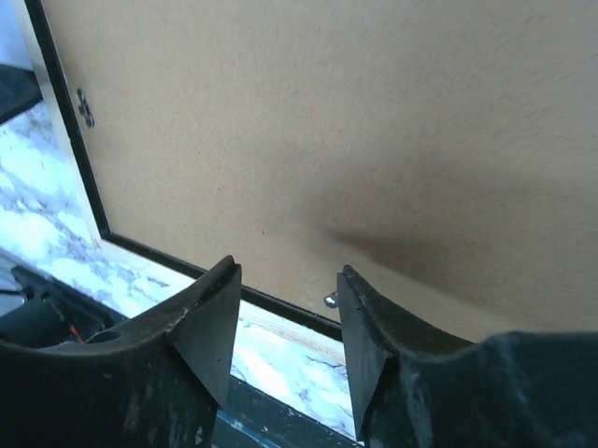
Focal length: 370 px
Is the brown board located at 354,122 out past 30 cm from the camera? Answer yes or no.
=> no
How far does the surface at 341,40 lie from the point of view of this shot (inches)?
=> ~5.0 in
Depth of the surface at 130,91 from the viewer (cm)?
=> ~19.5 cm
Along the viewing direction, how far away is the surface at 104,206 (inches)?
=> ~10.4 in
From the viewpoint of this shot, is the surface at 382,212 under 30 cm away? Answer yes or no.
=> yes
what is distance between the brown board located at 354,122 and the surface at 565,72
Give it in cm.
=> ~6.5 cm
